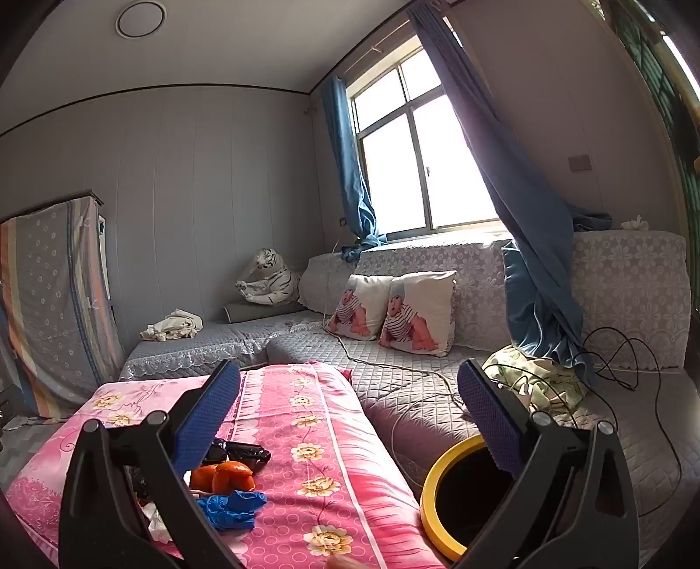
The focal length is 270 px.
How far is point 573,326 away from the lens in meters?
0.620

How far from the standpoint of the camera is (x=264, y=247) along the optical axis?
8.353ft

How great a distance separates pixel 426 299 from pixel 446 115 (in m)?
1.409

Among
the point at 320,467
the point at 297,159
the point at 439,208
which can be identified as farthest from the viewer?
the point at 297,159

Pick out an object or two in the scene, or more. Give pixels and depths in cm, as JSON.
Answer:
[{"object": "yellow-rimmed black bin", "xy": [431, 495], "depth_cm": 26.5}]

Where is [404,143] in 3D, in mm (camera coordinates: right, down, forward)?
(447, -1153, 1960)

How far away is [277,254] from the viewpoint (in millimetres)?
2371

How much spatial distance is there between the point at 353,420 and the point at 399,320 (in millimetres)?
773

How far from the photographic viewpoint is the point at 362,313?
144.2 centimetres

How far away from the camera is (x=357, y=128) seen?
2.384m

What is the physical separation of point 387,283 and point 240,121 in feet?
7.875

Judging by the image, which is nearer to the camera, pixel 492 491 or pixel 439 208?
pixel 492 491

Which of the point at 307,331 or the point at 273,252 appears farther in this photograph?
the point at 273,252

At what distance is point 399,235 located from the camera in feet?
6.903

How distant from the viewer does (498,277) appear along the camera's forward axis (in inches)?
40.08

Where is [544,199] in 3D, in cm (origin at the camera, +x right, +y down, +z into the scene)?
(80.1, -34.9, 85.2)

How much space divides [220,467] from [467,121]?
4.821 feet

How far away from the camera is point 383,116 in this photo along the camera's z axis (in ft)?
6.824
